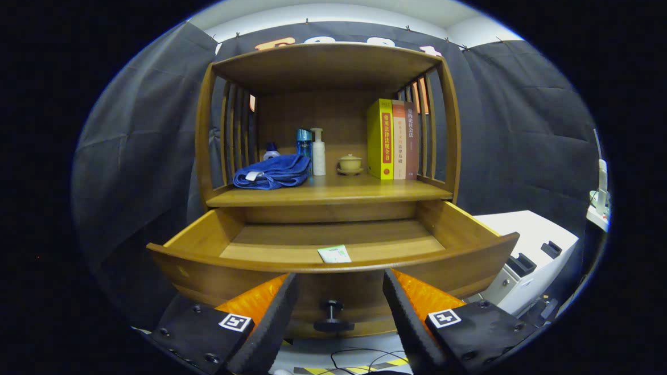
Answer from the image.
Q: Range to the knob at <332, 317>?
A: Approx. 6.0 in
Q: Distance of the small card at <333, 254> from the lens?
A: Approx. 14.8 in
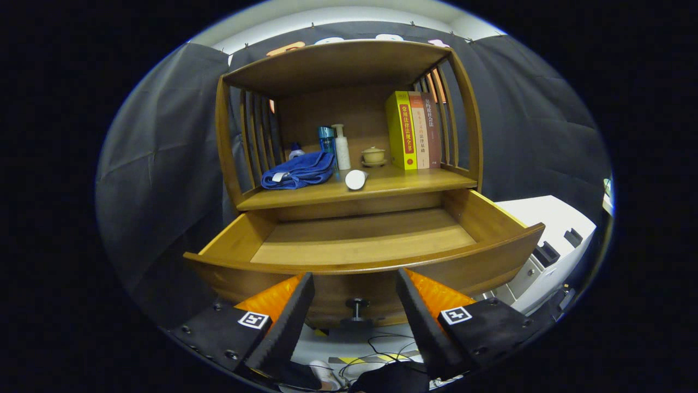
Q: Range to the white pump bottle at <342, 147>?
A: Approx. 25.3 in
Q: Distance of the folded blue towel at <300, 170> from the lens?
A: Approx. 18.4 in
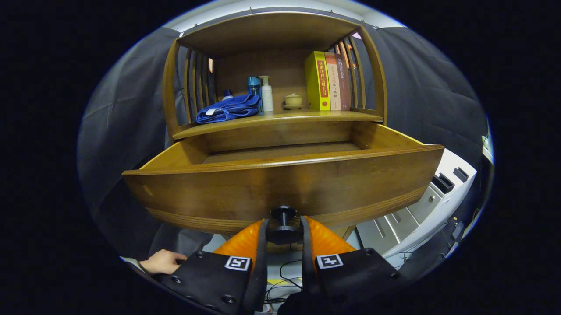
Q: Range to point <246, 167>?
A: Approx. 5.0 in
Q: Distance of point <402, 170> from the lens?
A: Approx. 5.4 in
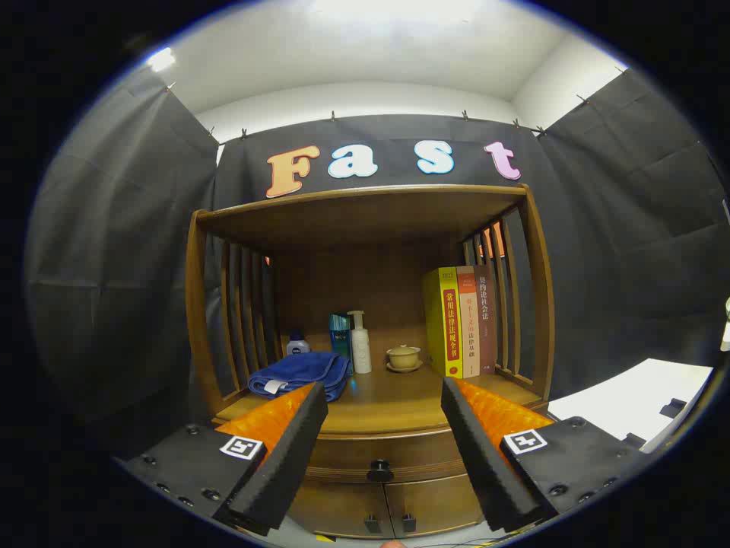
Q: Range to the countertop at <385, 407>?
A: Approx. 15.7 in
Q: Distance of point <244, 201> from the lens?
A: Approx. 45.8 in
